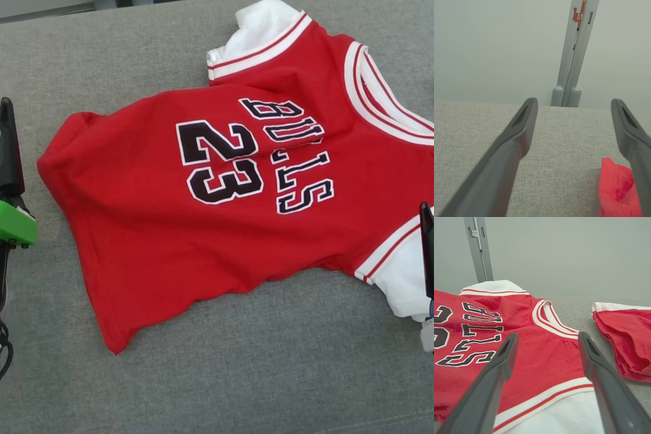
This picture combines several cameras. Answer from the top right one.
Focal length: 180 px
**Give the 3D distance separating the grey double post @ <575, 42> and the plain pale wall @ <444, 24>. (Unit: cm) Just the number.**
36.7

**Is it the small orange-red label @ <578, 14> or pixel <499, 95> that's farther from the camera?**
pixel <499, 95>

**Estimate the camera's range to the plain pale wall @ <444, 24>. (Unit: cm) Just the number.**
49.1

**What distance is pixel <484, 12> from the camera at, in cm? Just the number.**
47.6

**Find the distance between pixel <573, 193> and the camera. (Unit: cm) Just the number.**
19.3

**How far off is pixel <571, 10> from the small orange-red label @ <578, 14>, in cm? Just the number.**
2.2

**Depth to the grey double post @ <575, 42>, please. (Unit: cm) Just the number.**
54.1

**Pixel <573, 193> from pixel <499, 95>, distance, in cm? Just the number.**
50.3

